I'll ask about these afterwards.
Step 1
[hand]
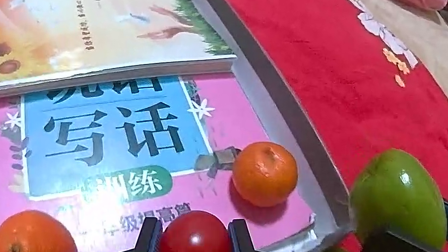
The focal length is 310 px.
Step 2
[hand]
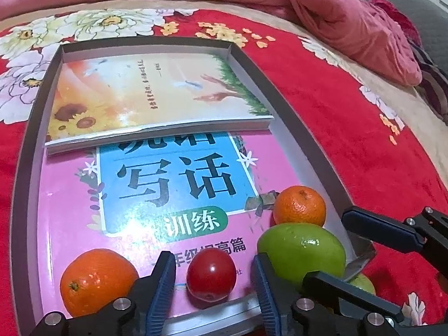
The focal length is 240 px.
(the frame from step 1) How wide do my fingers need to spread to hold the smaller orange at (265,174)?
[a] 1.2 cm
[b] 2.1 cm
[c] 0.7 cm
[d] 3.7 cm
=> d
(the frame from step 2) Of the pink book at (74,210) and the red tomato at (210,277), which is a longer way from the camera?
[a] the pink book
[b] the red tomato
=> a
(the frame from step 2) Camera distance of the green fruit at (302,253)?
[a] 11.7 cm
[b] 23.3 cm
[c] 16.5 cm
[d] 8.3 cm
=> a
